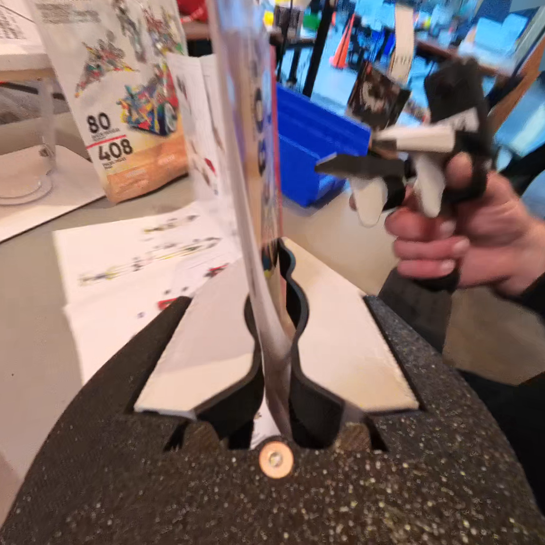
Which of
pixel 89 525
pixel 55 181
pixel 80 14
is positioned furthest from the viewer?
pixel 55 181

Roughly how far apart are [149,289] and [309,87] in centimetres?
152.0

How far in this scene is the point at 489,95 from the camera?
247.5 centimetres

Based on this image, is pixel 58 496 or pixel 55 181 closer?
pixel 58 496

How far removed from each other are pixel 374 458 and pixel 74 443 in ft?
0.186

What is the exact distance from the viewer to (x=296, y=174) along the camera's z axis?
1.640 feet

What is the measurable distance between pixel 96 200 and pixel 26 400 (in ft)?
0.934

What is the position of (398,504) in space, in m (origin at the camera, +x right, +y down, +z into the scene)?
(0.020, 0.036, 0.045)

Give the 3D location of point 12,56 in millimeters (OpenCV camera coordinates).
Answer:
(-258, -215, 302)

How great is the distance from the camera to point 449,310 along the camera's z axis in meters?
0.410

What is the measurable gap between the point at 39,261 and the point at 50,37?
9.32 inches

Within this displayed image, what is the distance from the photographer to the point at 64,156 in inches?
19.33

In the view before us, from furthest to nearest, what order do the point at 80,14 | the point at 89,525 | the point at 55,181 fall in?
the point at 55,181
the point at 80,14
the point at 89,525

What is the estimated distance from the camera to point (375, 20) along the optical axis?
15.730 feet

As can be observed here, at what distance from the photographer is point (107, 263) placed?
371mm

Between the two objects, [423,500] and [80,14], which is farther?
[80,14]

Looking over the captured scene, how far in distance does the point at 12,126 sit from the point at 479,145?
69.3cm

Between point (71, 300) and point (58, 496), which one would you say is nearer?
point (58, 496)

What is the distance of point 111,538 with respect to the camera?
43mm

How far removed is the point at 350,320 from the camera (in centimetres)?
8.5

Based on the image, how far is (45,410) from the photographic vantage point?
0.258 metres

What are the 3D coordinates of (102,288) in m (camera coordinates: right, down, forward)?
(-0.195, 0.019, 0.347)

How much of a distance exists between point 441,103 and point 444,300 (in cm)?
26.6
